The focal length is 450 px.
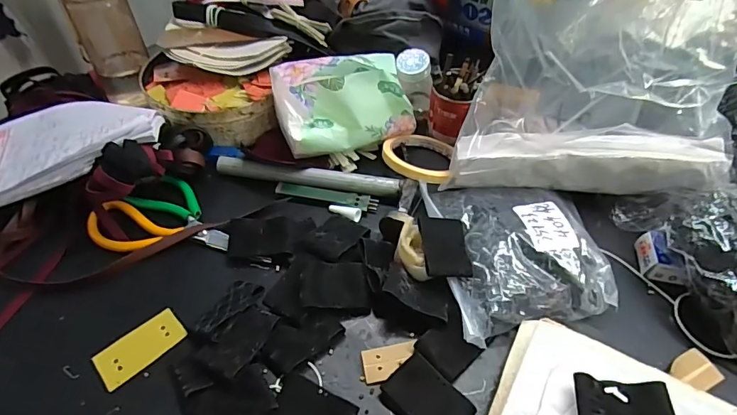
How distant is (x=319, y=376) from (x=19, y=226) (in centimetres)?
33.8

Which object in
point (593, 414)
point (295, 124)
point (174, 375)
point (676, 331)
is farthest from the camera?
point (295, 124)

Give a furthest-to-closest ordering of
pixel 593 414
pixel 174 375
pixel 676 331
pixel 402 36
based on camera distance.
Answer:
pixel 402 36, pixel 676 331, pixel 174 375, pixel 593 414

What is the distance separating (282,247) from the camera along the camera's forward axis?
0.42m

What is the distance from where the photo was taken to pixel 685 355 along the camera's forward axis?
0.37 metres

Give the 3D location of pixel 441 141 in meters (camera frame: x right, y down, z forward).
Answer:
(0.087, -0.079, 0.537)

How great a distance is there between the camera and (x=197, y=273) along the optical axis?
1.372 feet

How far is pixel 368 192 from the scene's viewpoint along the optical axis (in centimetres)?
47.9

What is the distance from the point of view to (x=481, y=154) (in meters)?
0.44

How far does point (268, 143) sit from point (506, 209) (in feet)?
0.94

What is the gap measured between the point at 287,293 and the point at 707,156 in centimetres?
42.0

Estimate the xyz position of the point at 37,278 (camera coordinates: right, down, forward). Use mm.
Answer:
(-300, 64, 407)

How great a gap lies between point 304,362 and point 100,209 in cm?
26.8

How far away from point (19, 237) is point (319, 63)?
345 millimetres

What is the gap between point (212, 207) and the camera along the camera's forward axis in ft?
1.71

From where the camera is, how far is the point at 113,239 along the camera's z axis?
43.7 centimetres

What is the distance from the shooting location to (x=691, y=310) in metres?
0.38

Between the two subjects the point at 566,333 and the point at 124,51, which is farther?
the point at 124,51

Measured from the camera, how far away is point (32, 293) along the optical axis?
0.40 m

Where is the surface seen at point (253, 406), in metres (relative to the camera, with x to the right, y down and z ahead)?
(-0.084, 0.146, 0.329)

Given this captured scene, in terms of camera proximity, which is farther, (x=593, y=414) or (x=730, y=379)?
(x=730, y=379)

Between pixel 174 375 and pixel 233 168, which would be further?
pixel 233 168

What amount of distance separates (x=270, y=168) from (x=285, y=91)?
8.4cm
